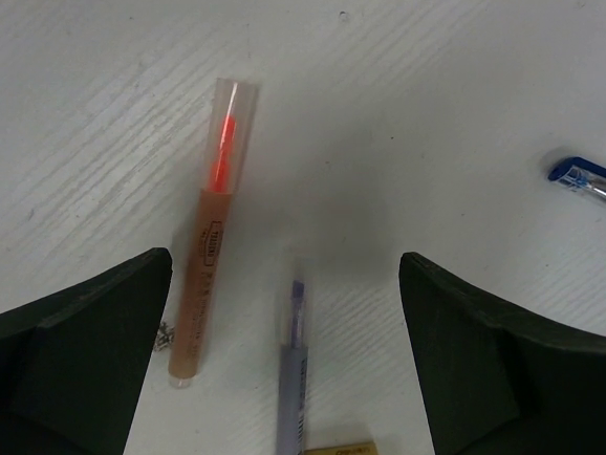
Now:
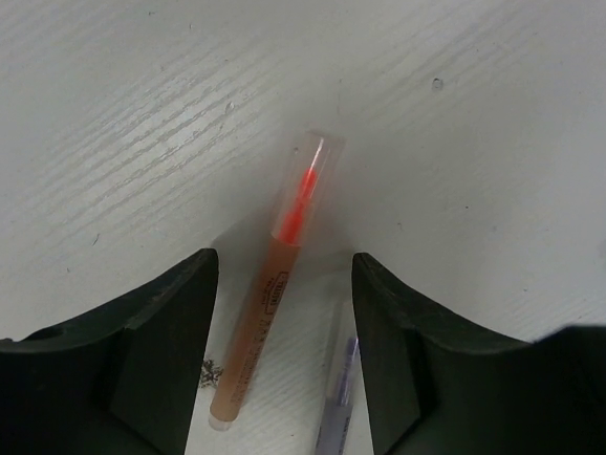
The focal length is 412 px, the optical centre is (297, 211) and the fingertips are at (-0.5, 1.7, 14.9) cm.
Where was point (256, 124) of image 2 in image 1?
[170, 79]
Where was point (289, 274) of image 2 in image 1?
[224, 224]
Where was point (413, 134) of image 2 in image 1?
[327, 70]
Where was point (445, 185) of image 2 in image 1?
[366, 117]
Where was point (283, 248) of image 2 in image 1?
[213, 198]
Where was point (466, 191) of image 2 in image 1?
[388, 122]
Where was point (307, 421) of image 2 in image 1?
[268, 371]
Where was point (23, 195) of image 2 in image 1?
out of view
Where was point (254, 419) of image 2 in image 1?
[214, 373]
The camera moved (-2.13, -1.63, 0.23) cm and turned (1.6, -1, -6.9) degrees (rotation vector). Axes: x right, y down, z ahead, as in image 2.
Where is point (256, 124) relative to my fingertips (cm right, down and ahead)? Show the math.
In image 1: (170, 79)
Lens distortion: small
Without the rotation = (170, 79) rotated by (-1.6, 1, 6.9) degrees = (195, 79)
Disparity in x = 195 - 256 = -61 px
Pixels from centre = 195 - 297 = -102 px
Depth = (focal length × move right - pixels from centre × move ahead) / disparity = (412 × (-2.13) - (-102) × 0.23) / (-61) = (-877.56 - (-23.46)) / (-61) = -854.1 / (-61) = 14.0 cm
Right of the camera = (x - centre x) × depth / focal length = (256 - 297) × 14.0 / 412 = -1.4 cm
Down from the camera = (y - centre y) × depth / focal length = (124 - 211) × 14.0 / 412 = -3.0 cm
From the fingertips = (right, down, depth) - fingertips = (-1.4, -3.0, 14.0) - (-0.5, 1.7, 14.9) = (-0.9, -4.7, -0.9) cm
Between the fingers? no
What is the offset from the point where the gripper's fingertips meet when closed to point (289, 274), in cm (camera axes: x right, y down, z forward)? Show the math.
In image 1: (224, 224)
Lens distortion: small
Without the rotation = (224, 224) rotated by (-1.6, 1, 6.9) degrees = (230, 227)
Disparity in x = 230 - 289 = -59 px
Pixels from centre = 230 - 297 = -67 px
Depth = (focal length × move right - pixels from centre × move ahead) / disparity = (412 × (-2.13) - (-67) × 0.23) / (-59) = (-877.56 - (-15.41)) / (-59) = -862.15 / (-59) = 14.6 cm
Right of the camera = (x - centre x) × depth / focal length = (289 - 297) × 14.6 / 412 = -0.3 cm
Down from the camera = (y - centre y) × depth / focal length = (274 - 211) × 14.6 / 412 = 2.2 cm
From the fingertips = (right, down, depth) - fingertips = (-0.3, 2.2, 14.6) - (-0.5, 1.7, 14.9) = (0.2, 0.5, -0.3) cm
Between the fingers? yes
